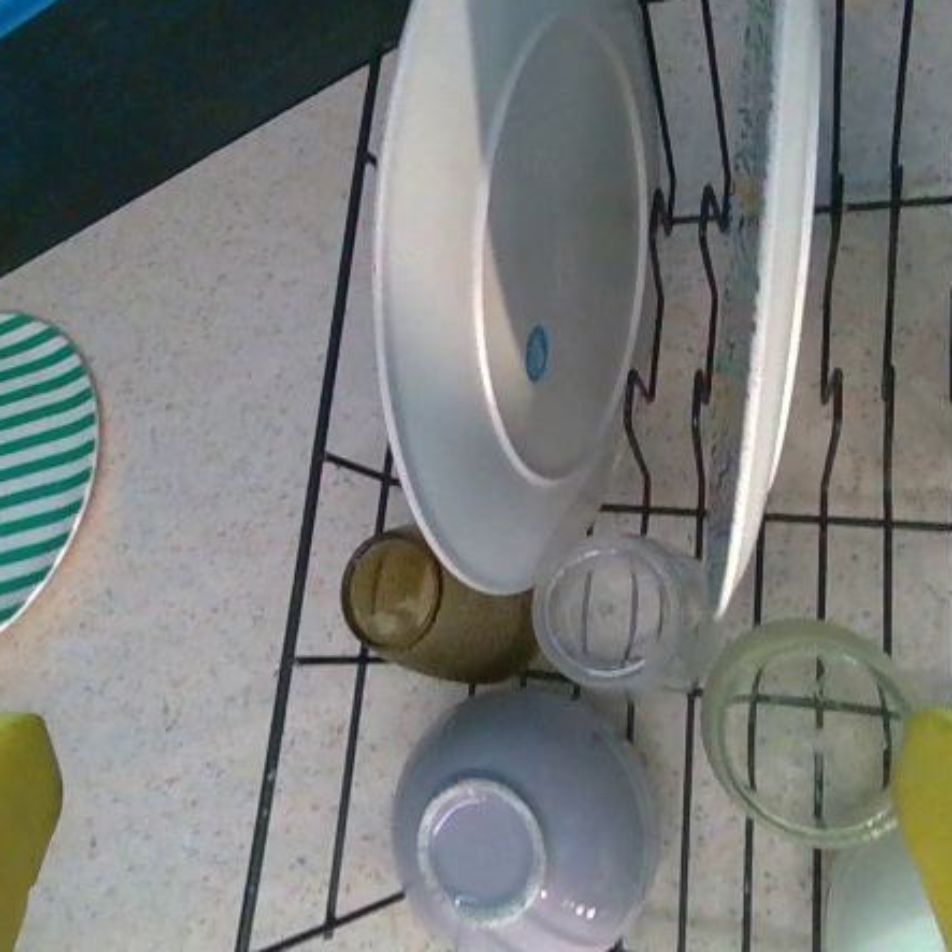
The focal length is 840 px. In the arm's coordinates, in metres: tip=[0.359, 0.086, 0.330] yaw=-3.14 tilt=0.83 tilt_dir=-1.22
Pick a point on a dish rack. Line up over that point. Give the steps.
Dish rack: pixel (675, 226)
Going straight down, the gripper lands at: (723, 722)
Error right in the image: about 0.001 m
Error up in the image: about 0.247 m
Image right, in the arm's axes = (cos(yaw), sin(yaw)) = (cos(-3.14), sin(-3.14)) = (-1.000, -0.002)
Image up, in the arm's axes = (-sin(yaw), cos(yaw)) = (0.002, -1.000)
Move = error right * image right + error up * image up = 0.001 * (-1.000, -0.002) + 0.247 * (0.002, -1.000) = (-0.001, -0.247) m
Target = tip + move = (0.359, 0.086) + (-0.001, -0.247) = (0.358, -0.161) m
Length of the move = sqrt((-0.001)^2 + (-0.247)^2) = 0.247 m
Already lined up (within 0.02 m)? 0.247 >= 0.02, so no
